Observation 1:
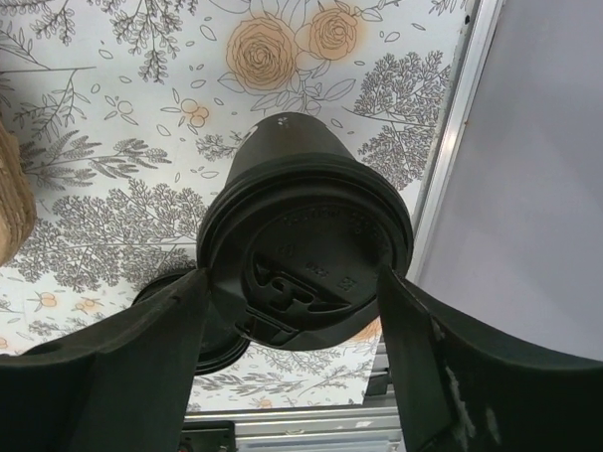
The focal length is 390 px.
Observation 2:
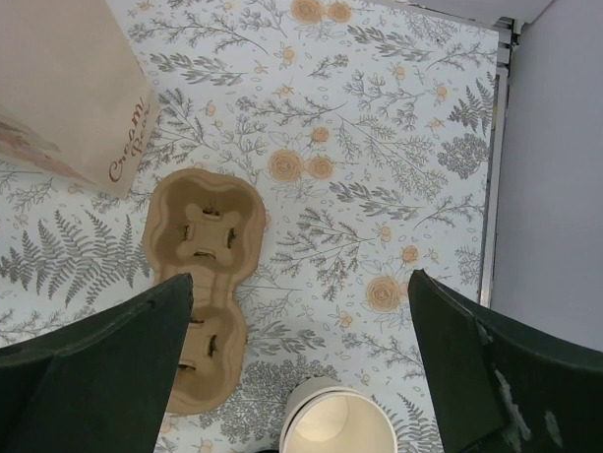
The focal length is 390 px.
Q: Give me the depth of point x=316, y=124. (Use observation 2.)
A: 46 cm
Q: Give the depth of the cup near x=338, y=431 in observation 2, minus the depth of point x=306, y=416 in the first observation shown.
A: -6 cm
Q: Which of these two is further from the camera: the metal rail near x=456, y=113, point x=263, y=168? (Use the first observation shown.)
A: the metal rail near x=456, y=113
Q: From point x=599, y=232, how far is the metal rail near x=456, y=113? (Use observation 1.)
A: 11 cm
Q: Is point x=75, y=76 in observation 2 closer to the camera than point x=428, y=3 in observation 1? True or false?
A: false
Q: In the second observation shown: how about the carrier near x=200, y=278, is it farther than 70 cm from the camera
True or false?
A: false
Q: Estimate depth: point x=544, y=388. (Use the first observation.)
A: 5 cm
